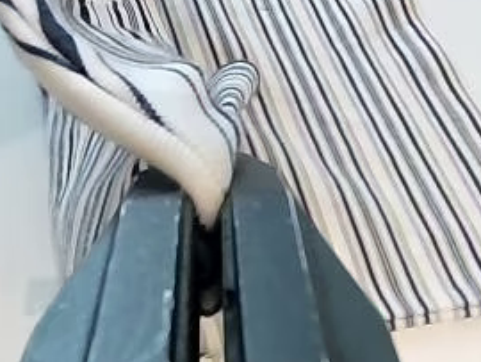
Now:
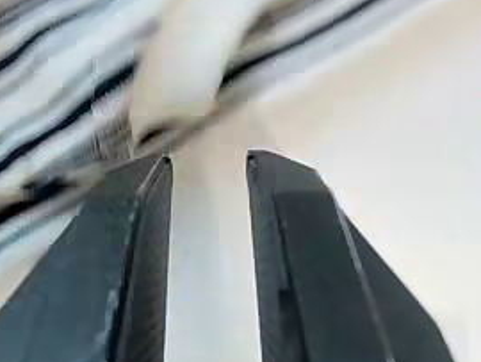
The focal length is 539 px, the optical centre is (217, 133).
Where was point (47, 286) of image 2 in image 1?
on the gripper
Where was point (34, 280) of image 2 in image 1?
on the gripper
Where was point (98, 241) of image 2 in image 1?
on the gripper
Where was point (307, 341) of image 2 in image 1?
on the gripper
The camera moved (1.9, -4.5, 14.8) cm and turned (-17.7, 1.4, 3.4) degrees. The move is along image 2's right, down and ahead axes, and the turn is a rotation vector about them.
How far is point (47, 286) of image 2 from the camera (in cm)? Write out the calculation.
Match in image 1: it moves with the camera, so can't triangulate
Estimated depth ≈ 6.3 cm
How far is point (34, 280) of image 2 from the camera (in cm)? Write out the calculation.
Match in image 1: it moves with the camera, so can't triangulate
Estimated depth ≈ 6.4 cm
